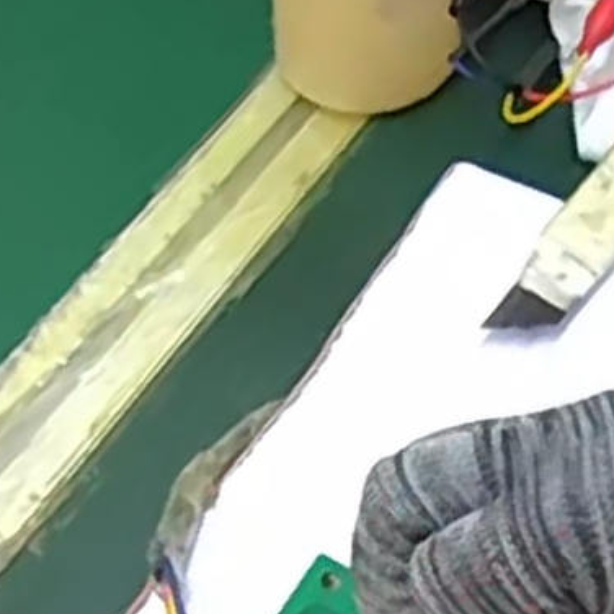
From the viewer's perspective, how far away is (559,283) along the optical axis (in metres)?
0.361

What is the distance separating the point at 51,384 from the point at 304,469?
0.088 metres

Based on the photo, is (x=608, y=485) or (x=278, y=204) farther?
(x=278, y=204)

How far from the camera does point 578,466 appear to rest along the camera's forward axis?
0.833 ft

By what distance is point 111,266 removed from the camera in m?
0.411

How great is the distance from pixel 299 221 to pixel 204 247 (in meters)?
0.031

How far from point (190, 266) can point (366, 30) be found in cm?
9.5

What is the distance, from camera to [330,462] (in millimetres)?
343

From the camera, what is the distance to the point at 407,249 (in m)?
0.380

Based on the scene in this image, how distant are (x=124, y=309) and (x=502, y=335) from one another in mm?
118

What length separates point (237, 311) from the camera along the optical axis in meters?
0.399

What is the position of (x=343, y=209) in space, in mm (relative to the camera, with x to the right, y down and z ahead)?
(12, -31, 418)

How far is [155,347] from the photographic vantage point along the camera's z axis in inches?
15.38

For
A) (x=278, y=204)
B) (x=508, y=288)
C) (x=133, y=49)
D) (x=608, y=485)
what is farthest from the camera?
(x=133, y=49)

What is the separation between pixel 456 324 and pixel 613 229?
0.179ft

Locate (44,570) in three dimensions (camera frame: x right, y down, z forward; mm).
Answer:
(-70, 70, 351)

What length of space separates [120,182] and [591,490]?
1.259 ft

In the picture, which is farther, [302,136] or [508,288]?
[302,136]

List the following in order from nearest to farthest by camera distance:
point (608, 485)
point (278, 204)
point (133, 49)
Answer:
point (608, 485) < point (278, 204) < point (133, 49)

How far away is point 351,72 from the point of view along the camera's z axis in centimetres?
42.8

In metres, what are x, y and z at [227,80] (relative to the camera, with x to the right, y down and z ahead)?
(-0.035, -0.101, 0.578)

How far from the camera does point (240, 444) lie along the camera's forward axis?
35.1 cm

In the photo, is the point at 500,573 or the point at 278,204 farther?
the point at 278,204
